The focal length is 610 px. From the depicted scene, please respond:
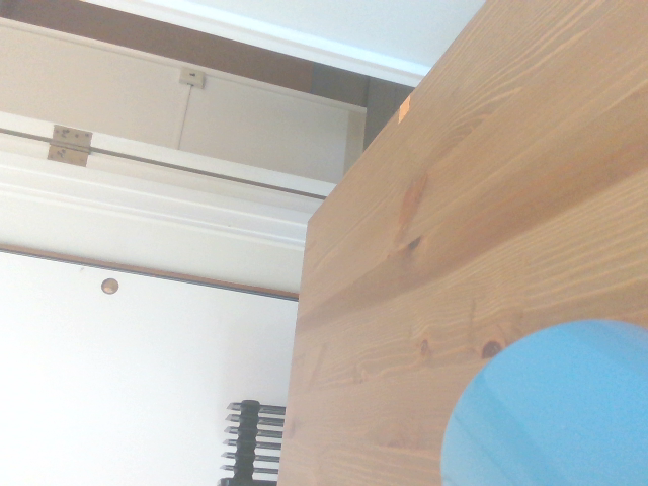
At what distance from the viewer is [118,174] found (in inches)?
68.22

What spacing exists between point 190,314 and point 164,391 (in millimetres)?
294

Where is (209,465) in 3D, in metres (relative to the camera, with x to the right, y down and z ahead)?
(-0.398, 0.763, 2.198)

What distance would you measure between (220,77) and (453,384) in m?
3.065

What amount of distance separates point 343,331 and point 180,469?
1833 mm

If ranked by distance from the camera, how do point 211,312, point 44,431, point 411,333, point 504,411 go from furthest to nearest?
1. point 211,312
2. point 44,431
3. point 411,333
4. point 504,411

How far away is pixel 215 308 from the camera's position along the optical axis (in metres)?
2.354

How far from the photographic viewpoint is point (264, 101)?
3215mm

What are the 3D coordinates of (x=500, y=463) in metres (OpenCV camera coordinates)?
(0.040, 0.048, 0.139)

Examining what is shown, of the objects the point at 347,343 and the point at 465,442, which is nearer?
the point at 465,442

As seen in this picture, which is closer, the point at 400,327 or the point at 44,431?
the point at 400,327

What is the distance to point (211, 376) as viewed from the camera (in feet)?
7.485

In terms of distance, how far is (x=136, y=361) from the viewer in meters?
2.222

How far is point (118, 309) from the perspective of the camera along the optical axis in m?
2.256

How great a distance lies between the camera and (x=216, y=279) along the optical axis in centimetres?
239.7

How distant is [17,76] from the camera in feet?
9.519

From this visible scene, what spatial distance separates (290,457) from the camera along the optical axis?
0.657m

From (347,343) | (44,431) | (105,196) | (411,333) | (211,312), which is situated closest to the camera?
(411,333)

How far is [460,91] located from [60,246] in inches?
84.61

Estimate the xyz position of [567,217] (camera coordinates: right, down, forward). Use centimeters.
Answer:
(10.6, -1.5, 26.5)

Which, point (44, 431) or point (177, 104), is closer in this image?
point (44, 431)

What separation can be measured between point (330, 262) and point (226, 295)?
1.791 meters

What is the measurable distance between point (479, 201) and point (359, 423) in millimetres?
211
